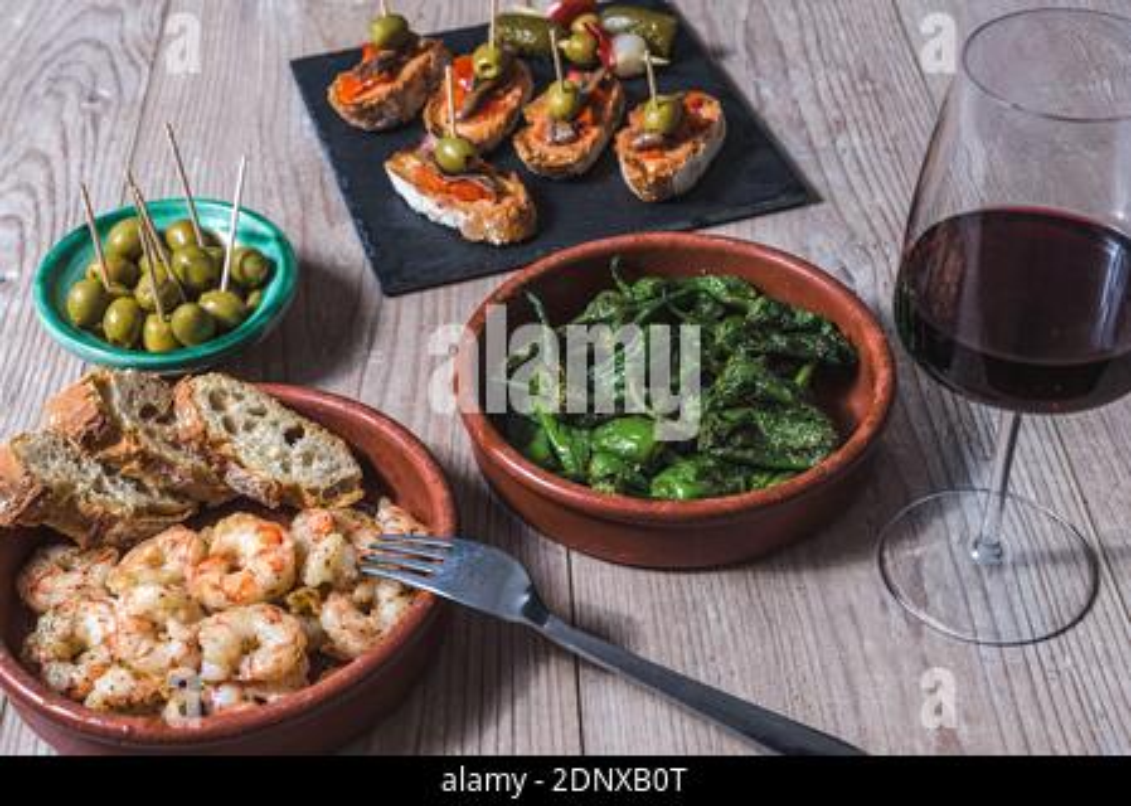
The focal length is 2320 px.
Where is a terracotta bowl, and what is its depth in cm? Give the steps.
Position in the image: (668, 517)
Opposite edges: (462, 411), (890, 406)
Size in pixels = sqrt((890 - 462)**2 + (411 - 406)**2) = 428 px
Real size ~ 15.9 cm
Distance = focal length * real size / size in pixels = 2320 * 15.9 / 428 = 86.2 cm
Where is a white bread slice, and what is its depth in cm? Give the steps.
Position in the image: (265, 444)
Opposite edges: (175, 391), (358, 499)
Size in pixels = sqrt((358 - 175)**2 + (499 - 391)**2) = 212 px
Real size ~ 8.0 cm
Distance = focal length * real size / size in pixels = 2320 * 8.0 / 212 = 87.5 cm
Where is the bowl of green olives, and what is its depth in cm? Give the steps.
Position in the image: (167, 288)
Opposite edges: (36, 303), (295, 273)
Size in pixels = sqrt((295 - 36)**2 + (303 - 273)**2) = 261 px
Real size ~ 11.0 cm
Distance = focal length * real size / size in pixels = 2320 * 11.0 / 261 = 97.8 cm
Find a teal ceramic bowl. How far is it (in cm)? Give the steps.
Position in the image: (185, 358)
Opposite edges: (36, 306), (295, 273)
Size in pixels = sqrt((295 - 36)**2 + (306 - 273)**2) = 261 px
Real size ~ 11.2 cm
Distance = focal length * real size / size in pixels = 2320 * 11.2 / 261 = 99.6 cm
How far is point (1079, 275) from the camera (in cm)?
77.6
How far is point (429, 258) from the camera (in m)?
1.04
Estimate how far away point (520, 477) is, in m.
0.85
